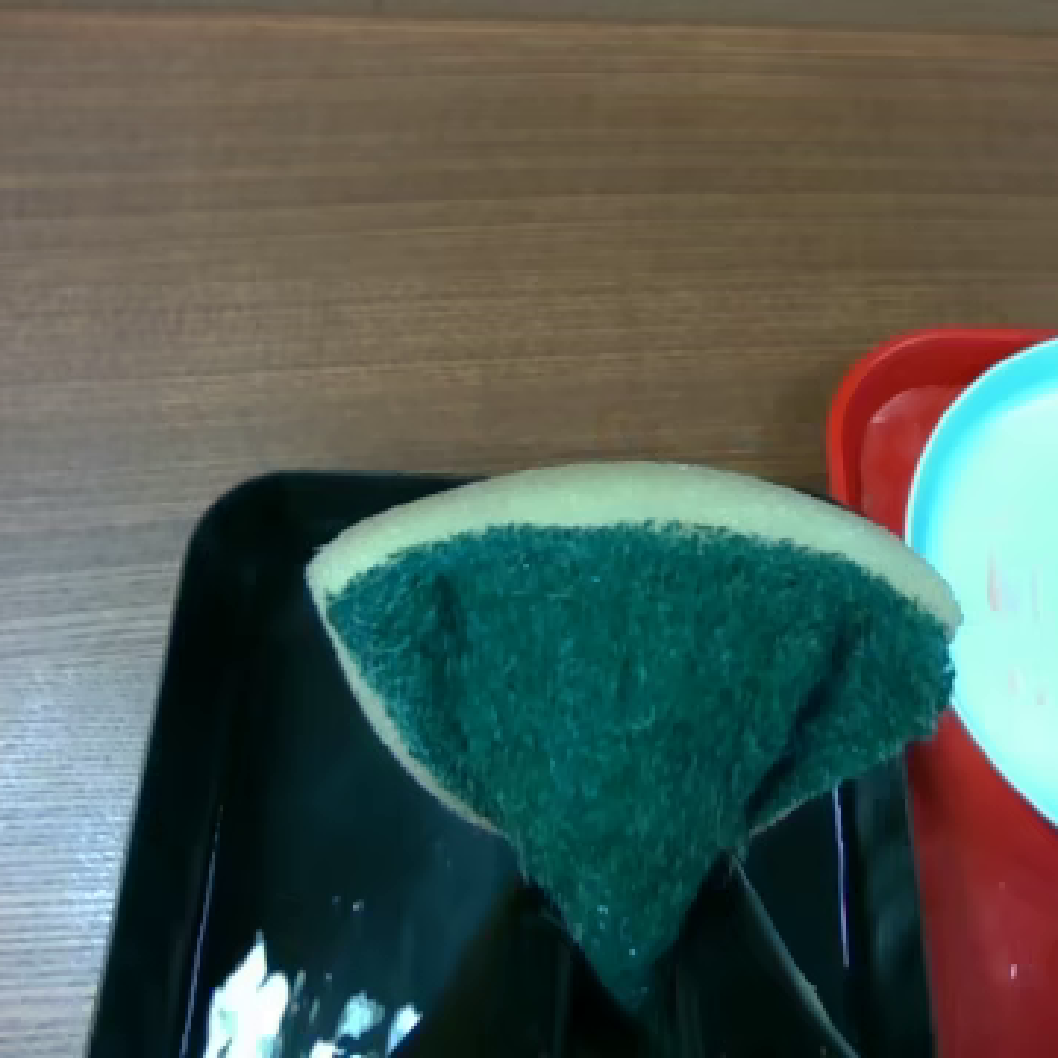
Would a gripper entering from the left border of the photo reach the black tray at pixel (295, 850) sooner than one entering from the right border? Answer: Yes
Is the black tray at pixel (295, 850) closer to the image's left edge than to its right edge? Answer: Yes
